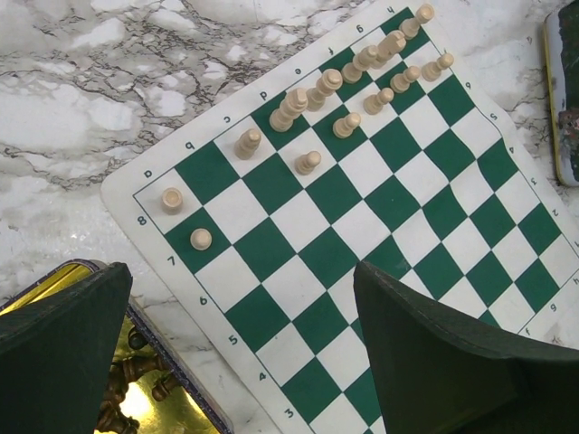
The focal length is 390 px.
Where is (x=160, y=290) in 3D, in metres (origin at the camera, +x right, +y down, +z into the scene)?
(-0.095, 0.054, 0.280)

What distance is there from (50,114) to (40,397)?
25.1 centimetres

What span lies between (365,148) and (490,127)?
13.1 centimetres

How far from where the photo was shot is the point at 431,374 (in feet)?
0.282

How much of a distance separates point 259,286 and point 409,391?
0.687ft

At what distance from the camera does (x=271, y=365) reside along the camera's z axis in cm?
29.6

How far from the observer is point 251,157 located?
309mm

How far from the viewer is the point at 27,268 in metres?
0.256

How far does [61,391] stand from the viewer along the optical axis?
3.61 inches

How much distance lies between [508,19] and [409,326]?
0.417 metres

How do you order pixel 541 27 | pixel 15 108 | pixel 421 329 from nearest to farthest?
pixel 421 329 → pixel 15 108 → pixel 541 27

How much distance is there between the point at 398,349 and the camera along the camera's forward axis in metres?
0.105

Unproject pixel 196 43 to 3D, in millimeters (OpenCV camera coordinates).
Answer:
(-74, -138, 308)

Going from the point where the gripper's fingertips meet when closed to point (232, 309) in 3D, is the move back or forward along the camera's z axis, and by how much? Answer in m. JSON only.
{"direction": "forward", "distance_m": 0.145}

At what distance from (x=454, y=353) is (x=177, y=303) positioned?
0.239m

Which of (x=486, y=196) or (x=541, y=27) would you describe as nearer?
(x=486, y=196)

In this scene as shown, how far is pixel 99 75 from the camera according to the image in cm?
28.4

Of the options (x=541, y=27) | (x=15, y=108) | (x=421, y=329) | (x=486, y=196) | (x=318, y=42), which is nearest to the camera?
(x=421, y=329)

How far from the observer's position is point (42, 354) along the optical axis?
83 mm

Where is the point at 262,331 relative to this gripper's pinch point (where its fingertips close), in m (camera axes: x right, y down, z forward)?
(-0.002, 0.067, 0.149)

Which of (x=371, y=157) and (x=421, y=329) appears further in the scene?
(x=371, y=157)

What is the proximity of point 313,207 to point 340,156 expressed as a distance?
0.163ft

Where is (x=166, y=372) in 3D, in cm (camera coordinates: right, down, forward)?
(-8.8, 11.1, 27.2)

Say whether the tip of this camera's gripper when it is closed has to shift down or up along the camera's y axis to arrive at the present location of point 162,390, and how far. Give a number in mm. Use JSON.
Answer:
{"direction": "down", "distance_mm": 98}

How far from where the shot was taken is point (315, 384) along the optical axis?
30.5 centimetres

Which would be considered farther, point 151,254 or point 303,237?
point 303,237

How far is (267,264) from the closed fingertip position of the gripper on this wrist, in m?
0.157
